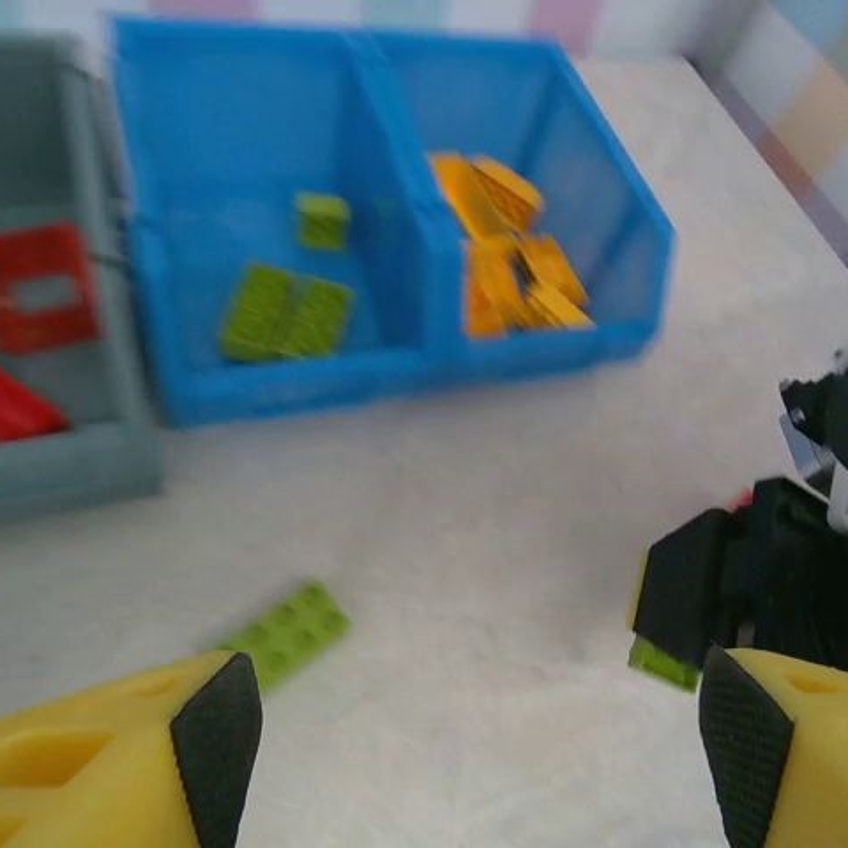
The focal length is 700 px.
**Question:** What's the distance between the gripper's fingertips and the lime green plastic lego brick near x=304, y=622, in millimeters? Return JSON.
**Answer:** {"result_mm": 272}

**Question:** How far does the hand need to go straight ahead to be even with the red lego near x=2, y=260, in millimeters? Return JSON.
**Answer:** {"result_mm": 342}

**Question:** How far do I shift left or right to line up with the red lego near x=2, y=260, in millimeters? Return JSON. Count right as positive.
**Answer:** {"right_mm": -280}

